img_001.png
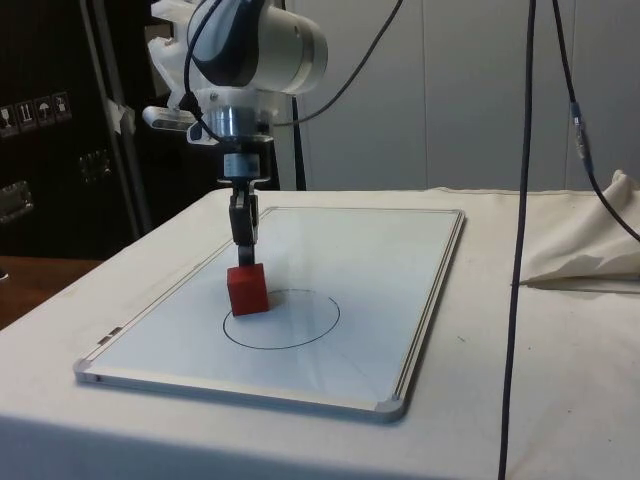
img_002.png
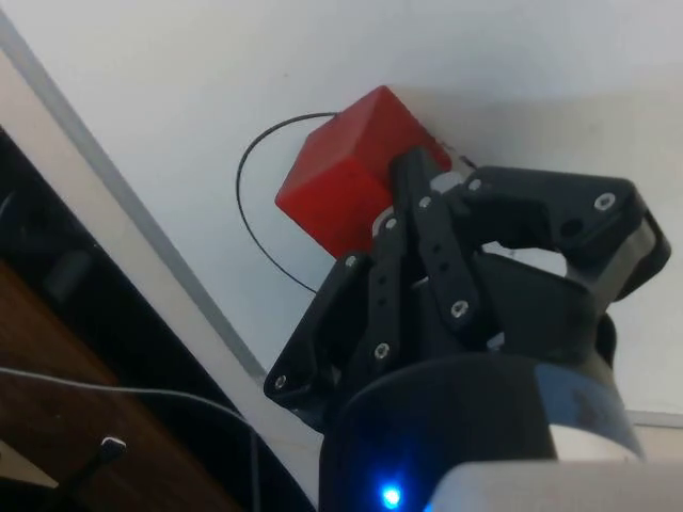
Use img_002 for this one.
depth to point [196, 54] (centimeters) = 29.2
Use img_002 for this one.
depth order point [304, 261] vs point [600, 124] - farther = point [304, 261]
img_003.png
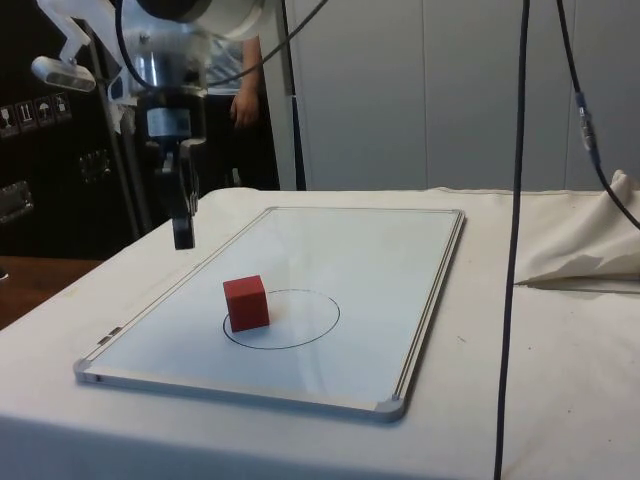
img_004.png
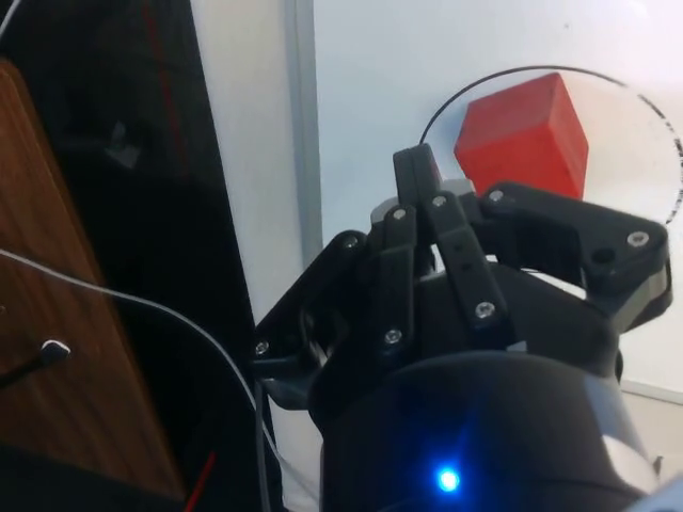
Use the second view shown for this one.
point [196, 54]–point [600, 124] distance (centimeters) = 17.5
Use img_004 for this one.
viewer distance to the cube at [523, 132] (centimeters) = 28.6
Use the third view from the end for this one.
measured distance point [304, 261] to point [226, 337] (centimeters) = 13.2
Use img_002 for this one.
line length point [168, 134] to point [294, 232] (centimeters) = 8.5
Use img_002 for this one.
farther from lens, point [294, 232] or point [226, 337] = point [226, 337]
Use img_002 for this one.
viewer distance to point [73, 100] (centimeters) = 33.9
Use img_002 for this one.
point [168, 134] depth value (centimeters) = 33.8
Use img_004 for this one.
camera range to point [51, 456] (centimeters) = 113.5
